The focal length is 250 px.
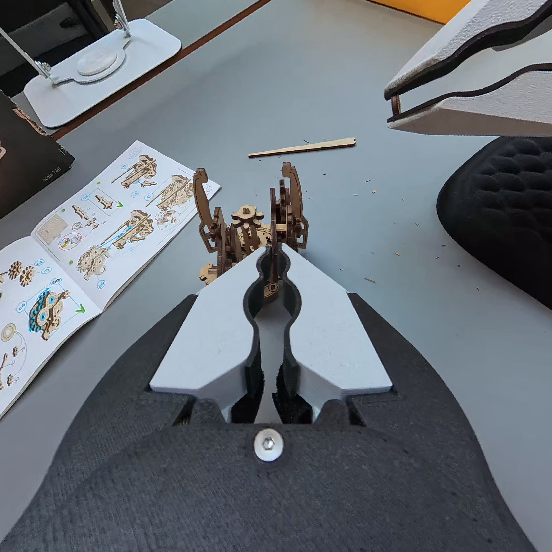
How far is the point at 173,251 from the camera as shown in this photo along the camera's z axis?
22.4cm

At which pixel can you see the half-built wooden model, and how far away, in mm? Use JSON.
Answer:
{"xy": [246, 226], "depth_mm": 146}

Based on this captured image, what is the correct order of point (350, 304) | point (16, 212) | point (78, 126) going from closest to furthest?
point (350, 304)
point (16, 212)
point (78, 126)

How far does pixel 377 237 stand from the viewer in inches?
7.79

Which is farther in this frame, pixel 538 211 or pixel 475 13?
pixel 538 211

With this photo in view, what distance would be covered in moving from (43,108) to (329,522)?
0.534 metres

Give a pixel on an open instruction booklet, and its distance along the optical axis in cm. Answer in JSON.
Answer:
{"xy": [73, 262], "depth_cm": 23.5}

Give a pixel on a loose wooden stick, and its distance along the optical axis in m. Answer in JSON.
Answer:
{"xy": [301, 148], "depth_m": 0.242}

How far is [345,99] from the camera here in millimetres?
262

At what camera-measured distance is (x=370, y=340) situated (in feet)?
0.254

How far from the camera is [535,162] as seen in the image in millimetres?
178

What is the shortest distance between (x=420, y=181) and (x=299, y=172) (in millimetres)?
104

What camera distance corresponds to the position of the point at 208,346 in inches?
3.00

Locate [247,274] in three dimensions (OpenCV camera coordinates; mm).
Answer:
(-12, -1, 107)

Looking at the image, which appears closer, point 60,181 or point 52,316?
point 52,316

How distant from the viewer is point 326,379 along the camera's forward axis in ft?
0.219

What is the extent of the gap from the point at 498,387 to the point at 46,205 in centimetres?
42.8

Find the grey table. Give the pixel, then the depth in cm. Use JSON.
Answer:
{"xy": [333, 66], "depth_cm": 28.6}

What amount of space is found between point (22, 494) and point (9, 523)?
1.5cm

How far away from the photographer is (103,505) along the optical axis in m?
0.044

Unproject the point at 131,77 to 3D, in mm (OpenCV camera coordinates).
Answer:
(-200, -275, 343)
